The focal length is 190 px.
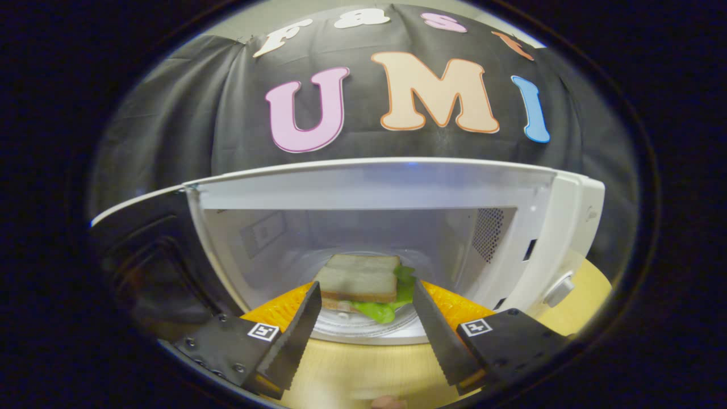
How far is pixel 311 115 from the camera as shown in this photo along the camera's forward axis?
469 millimetres

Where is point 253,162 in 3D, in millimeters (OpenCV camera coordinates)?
(-356, -166, 491)

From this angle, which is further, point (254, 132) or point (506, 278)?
point (254, 132)

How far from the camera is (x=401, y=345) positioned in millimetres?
178

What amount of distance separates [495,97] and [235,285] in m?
0.841

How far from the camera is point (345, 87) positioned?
0.439 m

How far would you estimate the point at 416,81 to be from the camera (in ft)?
1.348

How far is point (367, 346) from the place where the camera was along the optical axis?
7.07 inches

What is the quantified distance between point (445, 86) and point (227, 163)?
0.768 metres

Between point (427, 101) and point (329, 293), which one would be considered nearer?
point (329, 293)

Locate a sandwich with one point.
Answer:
(358, 275)

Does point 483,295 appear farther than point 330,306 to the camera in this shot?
No

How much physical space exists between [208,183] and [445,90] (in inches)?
24.41

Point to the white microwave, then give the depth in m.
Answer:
(375, 187), 0.107 m

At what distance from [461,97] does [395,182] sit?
1.823 feet

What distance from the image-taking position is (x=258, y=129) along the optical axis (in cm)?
45.9

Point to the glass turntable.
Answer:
(369, 329)

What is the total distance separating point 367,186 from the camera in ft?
0.353

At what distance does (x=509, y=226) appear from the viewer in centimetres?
11.1

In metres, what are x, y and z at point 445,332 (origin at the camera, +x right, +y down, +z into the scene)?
(0.043, 0.074, 0.068)
